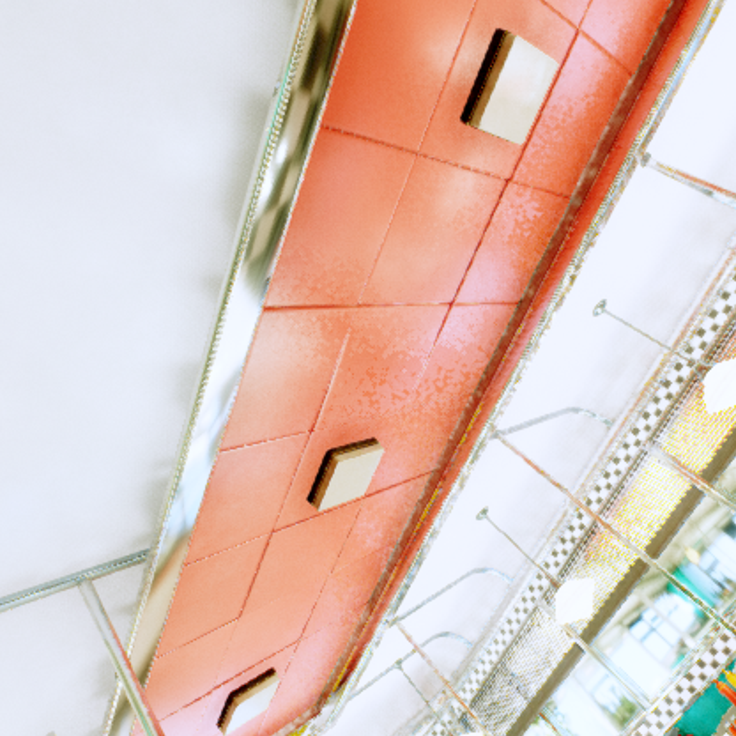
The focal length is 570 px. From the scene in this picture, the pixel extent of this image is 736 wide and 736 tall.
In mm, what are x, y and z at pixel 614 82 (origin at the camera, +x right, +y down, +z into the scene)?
(1232, -1424, 2659)

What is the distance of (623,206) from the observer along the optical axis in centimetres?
324

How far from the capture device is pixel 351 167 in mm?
1931

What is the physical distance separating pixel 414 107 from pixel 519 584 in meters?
4.99

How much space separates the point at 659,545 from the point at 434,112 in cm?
427

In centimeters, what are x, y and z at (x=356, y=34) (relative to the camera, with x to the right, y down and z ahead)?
(-3, -100, 165)

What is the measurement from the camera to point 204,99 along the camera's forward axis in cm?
138

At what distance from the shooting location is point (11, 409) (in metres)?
1.56

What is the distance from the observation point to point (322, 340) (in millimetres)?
2376

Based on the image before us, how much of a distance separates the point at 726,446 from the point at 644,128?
9.14ft

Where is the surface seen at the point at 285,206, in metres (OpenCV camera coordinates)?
(-0.23, -0.46, 1.60)

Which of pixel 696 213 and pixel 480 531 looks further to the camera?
pixel 480 531

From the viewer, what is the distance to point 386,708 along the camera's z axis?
6115mm

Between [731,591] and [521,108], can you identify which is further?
[731,591]

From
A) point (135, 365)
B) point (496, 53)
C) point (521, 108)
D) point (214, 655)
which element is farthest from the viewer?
point (214, 655)

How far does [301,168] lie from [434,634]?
18.8 feet

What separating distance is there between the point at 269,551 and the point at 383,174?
2.05 meters

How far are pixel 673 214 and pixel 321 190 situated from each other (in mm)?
3074

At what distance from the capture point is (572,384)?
4493mm

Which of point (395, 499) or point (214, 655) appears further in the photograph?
point (395, 499)

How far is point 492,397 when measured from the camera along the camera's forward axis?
137 inches

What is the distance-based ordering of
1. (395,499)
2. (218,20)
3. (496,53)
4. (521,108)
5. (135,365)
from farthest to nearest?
(395,499) > (521,108) > (496,53) > (135,365) > (218,20)

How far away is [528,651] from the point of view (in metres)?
5.85
